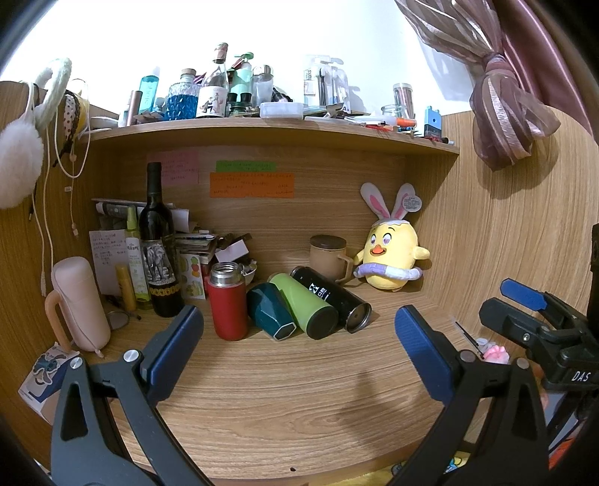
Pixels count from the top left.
Pixel (270, 240) is how far from the camera? Reply in plain English. Answer: Roughly 595 mm.
From the viewpoint of this shot, is pixel (415, 91) under 1000 mm away? Reply YES or NO. Answer: YES
Depth of pixel (383, 228) minus depth of pixel (110, 217)? Reply in plain English. Answer: My estimate is 170 mm.
For this image, is pixel (346, 134) less than 600 mm away from the camera? Reply YES or NO. Answer: YES
From this vantage point, how far off is pixel (297, 45)? Reply in plain English. Answer: Maybe 465 mm.
Distance from camera to pixel (345, 205): does it exceed 400 mm? Reply YES or NO. Answer: YES
